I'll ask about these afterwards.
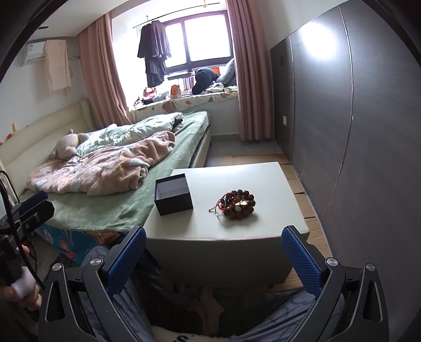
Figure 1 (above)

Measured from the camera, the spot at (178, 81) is 6.2 feet away.
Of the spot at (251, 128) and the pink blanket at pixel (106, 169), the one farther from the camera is the spot at (251, 128).
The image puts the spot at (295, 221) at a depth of 1.2 feet.
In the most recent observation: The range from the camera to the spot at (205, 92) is 6.3 feet.
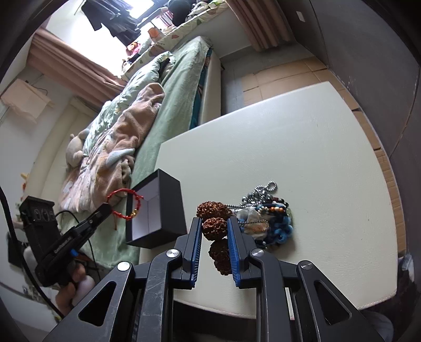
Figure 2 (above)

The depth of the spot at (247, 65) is 3.9 feet.
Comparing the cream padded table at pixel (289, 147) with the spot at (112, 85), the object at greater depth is the spot at (112, 85).
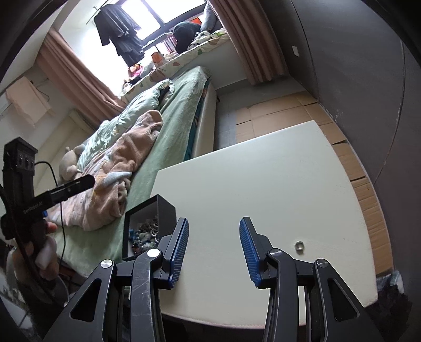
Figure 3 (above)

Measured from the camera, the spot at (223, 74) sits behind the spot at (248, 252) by 4.5 feet.
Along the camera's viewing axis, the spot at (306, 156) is 0.8 feet out.
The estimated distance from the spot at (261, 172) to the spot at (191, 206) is 0.5 feet.
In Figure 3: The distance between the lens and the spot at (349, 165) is 1.9 feet.
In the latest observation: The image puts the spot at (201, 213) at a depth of 1.0 feet.
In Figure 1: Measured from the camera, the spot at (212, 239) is 1.2 feet away.
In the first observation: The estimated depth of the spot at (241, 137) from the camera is 6.3 feet.
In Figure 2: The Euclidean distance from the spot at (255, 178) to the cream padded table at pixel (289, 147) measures 0.2 feet.
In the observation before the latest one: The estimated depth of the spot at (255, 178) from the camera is 0.8 feet.
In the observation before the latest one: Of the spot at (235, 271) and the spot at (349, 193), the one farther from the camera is the spot at (349, 193).
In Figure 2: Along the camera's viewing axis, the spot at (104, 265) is 1.2 feet out.
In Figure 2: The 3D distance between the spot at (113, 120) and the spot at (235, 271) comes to 3.7 feet.
